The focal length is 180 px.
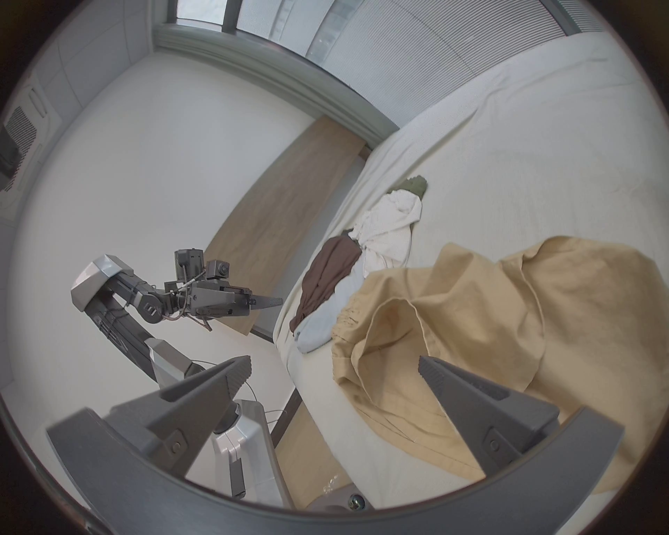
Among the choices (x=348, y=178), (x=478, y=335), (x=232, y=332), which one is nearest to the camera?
(x=478, y=335)

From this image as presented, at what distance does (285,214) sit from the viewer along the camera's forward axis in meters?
0.93

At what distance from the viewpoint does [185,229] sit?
766 millimetres

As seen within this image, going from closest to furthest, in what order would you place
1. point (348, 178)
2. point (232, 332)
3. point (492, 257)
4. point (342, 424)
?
point (492, 257), point (342, 424), point (232, 332), point (348, 178)

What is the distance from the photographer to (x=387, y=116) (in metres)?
0.99

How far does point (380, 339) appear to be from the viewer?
21.8 cm

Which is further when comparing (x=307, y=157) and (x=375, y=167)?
(x=307, y=157)

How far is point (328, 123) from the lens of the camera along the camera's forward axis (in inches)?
42.59

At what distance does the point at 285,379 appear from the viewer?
951 mm

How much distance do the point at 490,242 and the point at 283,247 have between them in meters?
0.86

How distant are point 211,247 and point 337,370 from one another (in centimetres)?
87.2

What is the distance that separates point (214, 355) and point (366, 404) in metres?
0.94

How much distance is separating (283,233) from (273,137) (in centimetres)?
70.1

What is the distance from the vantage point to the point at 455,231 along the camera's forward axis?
10.63 inches

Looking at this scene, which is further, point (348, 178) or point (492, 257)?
point (348, 178)

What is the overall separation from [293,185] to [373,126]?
2.328ft

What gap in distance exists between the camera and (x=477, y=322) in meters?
0.13

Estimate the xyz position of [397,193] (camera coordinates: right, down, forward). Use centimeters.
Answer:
(16.7, -19.6, 43.9)

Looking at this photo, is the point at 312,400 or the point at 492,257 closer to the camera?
the point at 492,257

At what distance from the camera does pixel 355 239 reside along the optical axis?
0.56 metres

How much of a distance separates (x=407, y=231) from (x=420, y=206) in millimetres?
81

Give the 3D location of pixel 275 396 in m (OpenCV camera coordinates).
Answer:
(-0.350, 0.771, 0.915)

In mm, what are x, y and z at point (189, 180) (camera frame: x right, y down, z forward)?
(-805, -489, 774)
